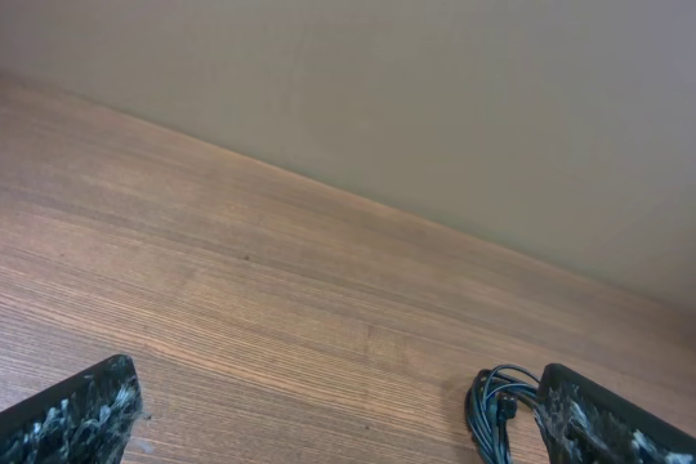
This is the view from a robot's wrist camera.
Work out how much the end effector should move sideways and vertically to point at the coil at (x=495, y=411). 0.120 metres right, 0.198 metres down
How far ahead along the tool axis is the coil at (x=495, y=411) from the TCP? 0.162 metres
